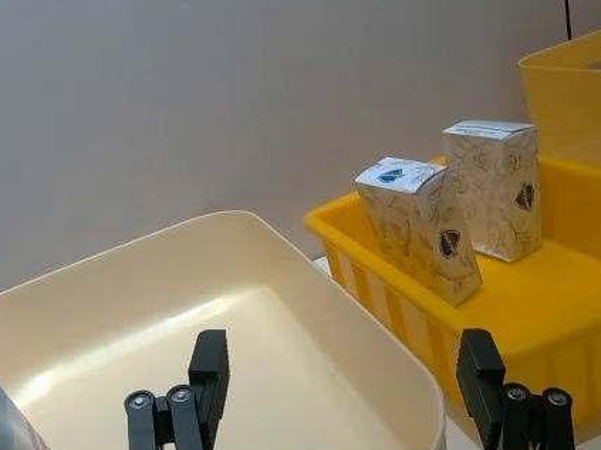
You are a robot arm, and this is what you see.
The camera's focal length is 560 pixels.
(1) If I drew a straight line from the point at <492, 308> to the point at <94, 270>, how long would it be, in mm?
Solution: around 310 mm
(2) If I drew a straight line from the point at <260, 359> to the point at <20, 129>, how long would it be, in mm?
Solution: around 244 mm
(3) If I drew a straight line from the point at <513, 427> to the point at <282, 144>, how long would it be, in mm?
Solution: around 378 mm
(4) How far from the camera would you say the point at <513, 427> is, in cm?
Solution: around 14.4 cm
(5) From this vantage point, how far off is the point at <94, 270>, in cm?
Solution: around 45.8 cm
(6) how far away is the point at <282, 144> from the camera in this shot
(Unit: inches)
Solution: around 19.4 in
